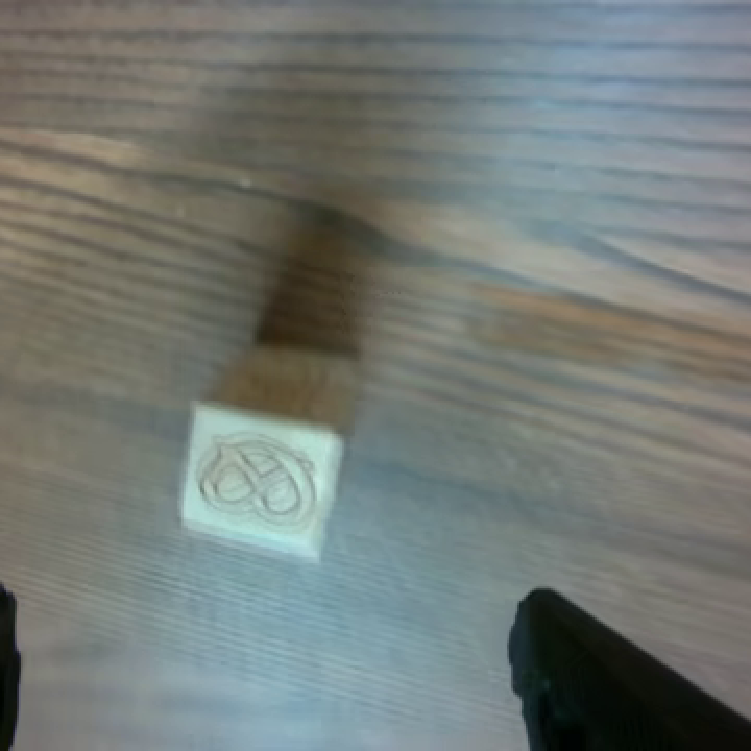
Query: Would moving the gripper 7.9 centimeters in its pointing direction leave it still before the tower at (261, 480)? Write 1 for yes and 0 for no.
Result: 0
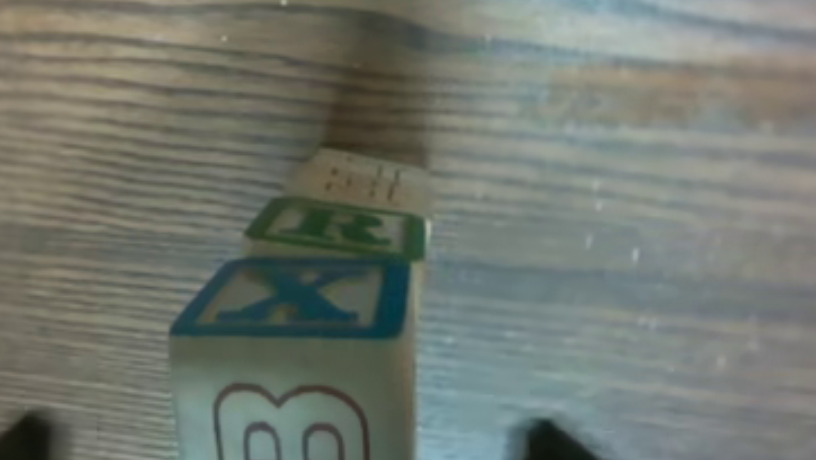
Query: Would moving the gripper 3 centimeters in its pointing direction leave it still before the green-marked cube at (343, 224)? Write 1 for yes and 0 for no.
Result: 1
